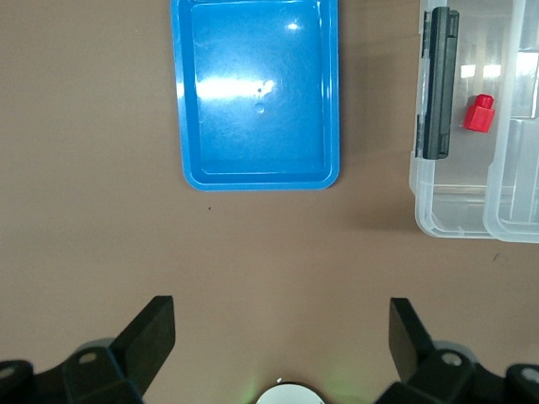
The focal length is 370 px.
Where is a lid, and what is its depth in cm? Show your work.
Position in the image: (256, 40)
Opposite edges: (176, 85), (338, 82)
Span in the image = sqrt((338 - 176)**2 + (85 - 82)**2) = 162 px
Physical span ~ 26.3 cm
Distance from the camera = focal length * physical span / span in the image = 370 * 26.3 / 162 = 60.1 cm
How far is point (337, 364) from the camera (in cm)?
70.3
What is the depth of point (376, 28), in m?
0.592
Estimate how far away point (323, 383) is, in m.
0.712
